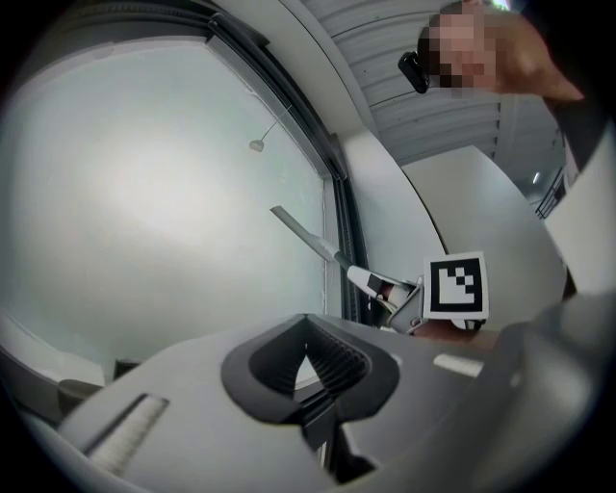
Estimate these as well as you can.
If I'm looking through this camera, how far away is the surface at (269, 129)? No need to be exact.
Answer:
35 centimetres
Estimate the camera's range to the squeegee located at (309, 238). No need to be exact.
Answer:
31 centimetres
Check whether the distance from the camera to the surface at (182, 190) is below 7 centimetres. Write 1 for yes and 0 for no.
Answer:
0
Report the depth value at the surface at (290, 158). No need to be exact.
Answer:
42 centimetres
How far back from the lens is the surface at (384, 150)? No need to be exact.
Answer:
64 centimetres
